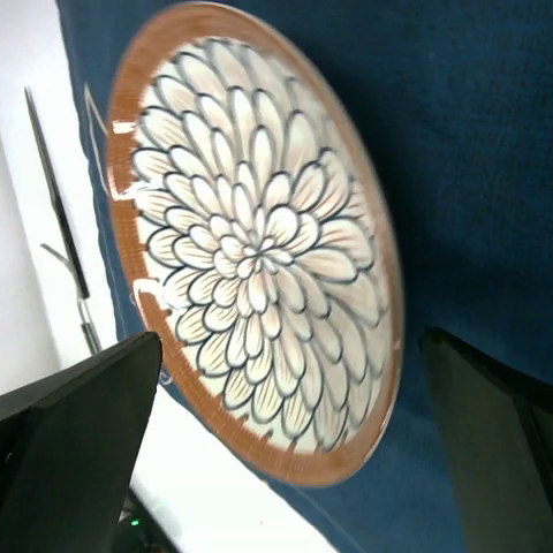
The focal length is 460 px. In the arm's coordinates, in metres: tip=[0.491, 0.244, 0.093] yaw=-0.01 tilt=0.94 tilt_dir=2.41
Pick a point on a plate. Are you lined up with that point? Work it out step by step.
Plate: pixel (254, 235)
Spot straight below the gripper: (362, 309)
Gap right in the image ≈ -0.070 m
Gap up in the image ≈ 0.017 m
Image right, in the arm's axes = (cos(yaw), sin(yaw)) = (cos(-0.01), sin(-0.01)) = (1.000, -0.010)
Image up, in the arm's axes = (-sin(yaw), cos(yaw)) = (0.010, 1.000)
Move = gap right × image right + gap up × image up = -0.070 × (1.000, -0.010) + 0.017 × (0.010, 1.000) = (-0.070, 0.018) m
Target = tip + move = (0.491, 0.244) + (-0.070, 0.018) = (0.421, 0.262) m
Length of the move = √((-0.070)² + 0.018²) = 0.072 m
Lined up (within 0.02 m)? 0.072 ≥ 0.02, so no
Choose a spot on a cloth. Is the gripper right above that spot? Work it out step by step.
Cloth: pixel (513, 120)
Spot straight below the gripper: (362, 309)
Gap right in the image ≈ 0.047 m
Gap up in the image ≈ 0.066 m
Image right, in the arm's axes = (cos(yaw), sin(yaw)) = (cos(-0.01), sin(-0.01)) = (1.000, -0.010)
Image up, in the arm's axes = (-sin(yaw), cos(yaw)) = (0.010, 1.000)
Move = gap right × image right + gap up × image up = 0.047 × (1.000, -0.010) + 0.066 × (0.010, 1.000) = (0.048, 0.066) m
Target = tip + move = (0.491, 0.244) + (0.048, 0.066) = (0.539, 0.310) m
Length of the move = √(0.048² + 0.066²) = 0.082 m
Lined up (within 0.02 m)? 0.082 ≥ 0.02, so no
